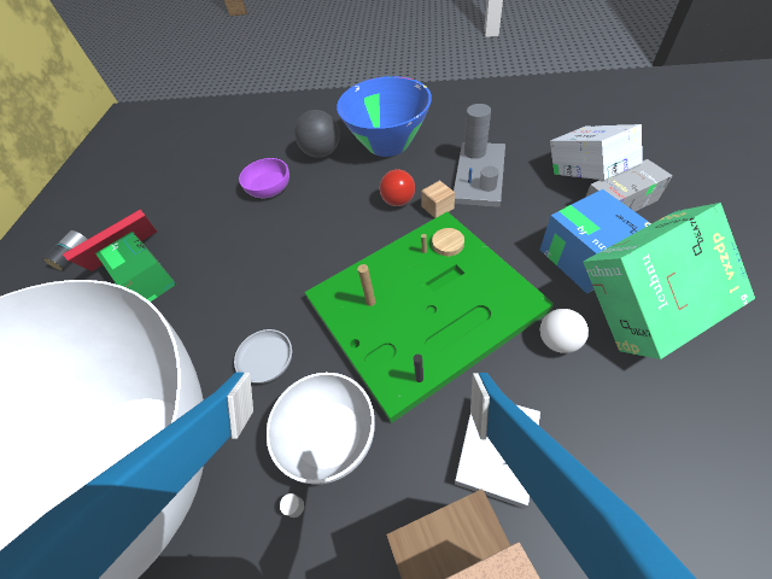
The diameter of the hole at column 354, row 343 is 0.010 metres.
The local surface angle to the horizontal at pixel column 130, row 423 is 0°.
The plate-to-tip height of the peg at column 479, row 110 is 0.064 metres.
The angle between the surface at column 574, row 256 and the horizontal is 90°.
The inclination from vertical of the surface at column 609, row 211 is 90°.
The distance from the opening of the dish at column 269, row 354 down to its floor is 0.009 metres.
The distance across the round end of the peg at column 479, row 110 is 0.031 metres.
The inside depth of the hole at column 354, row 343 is 0.010 metres.
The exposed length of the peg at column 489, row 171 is 0.023 metres.
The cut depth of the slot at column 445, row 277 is 0.008 metres.
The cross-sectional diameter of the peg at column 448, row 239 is 0.037 metres.
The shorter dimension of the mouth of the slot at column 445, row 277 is 0.016 metres.
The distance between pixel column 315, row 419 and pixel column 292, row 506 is 0.074 metres.
